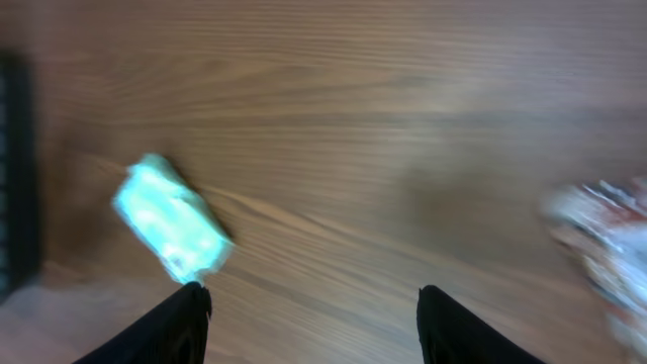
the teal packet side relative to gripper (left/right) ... Left
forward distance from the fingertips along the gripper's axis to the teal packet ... 8.0 in
